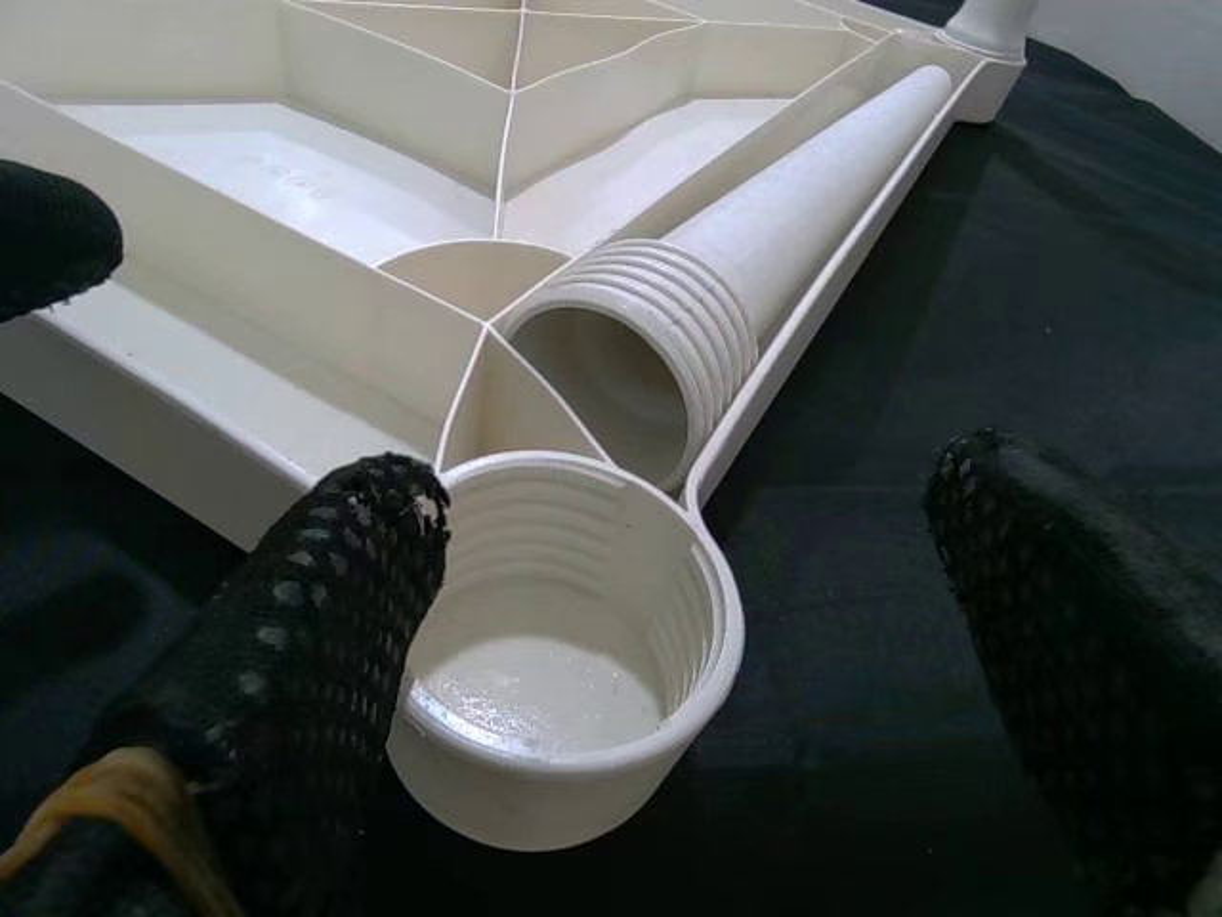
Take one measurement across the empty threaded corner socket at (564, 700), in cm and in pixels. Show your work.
Physical span ~ 6.5 cm
Edges: (533, 851), (613, 466)
Span in the image = sqrt((613 - 533)**2 + (851 - 466)**2) = 393 px
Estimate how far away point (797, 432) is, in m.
0.227
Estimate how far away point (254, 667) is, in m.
0.060
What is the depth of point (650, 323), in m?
0.155
